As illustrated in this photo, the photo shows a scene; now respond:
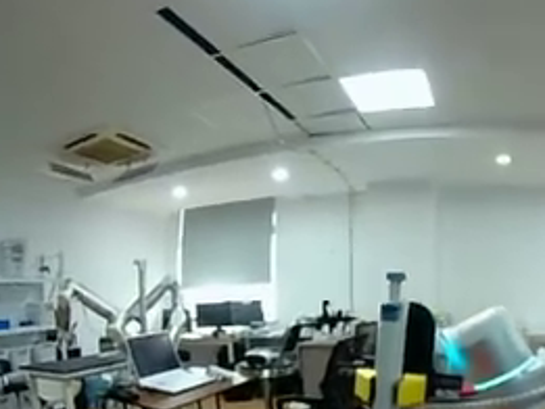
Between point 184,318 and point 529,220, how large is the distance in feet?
12.774

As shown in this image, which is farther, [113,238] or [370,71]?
[113,238]

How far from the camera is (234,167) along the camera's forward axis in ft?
15.570

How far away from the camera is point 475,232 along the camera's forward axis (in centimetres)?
472.7

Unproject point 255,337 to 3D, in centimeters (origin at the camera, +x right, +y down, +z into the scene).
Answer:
(-23.6, 155.5, 520.2)

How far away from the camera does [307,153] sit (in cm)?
426.3

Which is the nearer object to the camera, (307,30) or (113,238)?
(307,30)

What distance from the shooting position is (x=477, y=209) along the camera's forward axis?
4.780m

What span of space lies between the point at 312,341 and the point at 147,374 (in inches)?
86.31

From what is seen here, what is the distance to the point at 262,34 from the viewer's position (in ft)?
8.206

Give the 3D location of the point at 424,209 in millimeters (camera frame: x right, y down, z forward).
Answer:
(1783, 42, 5029)

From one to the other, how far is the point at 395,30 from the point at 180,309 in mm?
2451

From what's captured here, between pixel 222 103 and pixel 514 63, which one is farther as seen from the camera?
pixel 222 103

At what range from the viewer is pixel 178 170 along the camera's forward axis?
4.671 meters

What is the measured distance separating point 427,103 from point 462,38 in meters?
0.862

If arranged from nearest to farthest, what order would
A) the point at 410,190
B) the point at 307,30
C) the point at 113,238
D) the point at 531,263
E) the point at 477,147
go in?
the point at 307,30, the point at 477,147, the point at 531,263, the point at 410,190, the point at 113,238

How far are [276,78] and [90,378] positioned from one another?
3.766m

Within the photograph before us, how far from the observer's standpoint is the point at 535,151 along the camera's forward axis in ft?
11.924

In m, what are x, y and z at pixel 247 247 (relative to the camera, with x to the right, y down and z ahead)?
(-0.342, 0.564, 6.072)

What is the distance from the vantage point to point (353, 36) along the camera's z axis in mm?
2472

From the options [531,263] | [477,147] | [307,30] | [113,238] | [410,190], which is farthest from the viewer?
[113,238]

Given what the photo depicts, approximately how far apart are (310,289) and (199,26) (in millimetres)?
3843

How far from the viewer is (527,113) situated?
313.2 centimetres
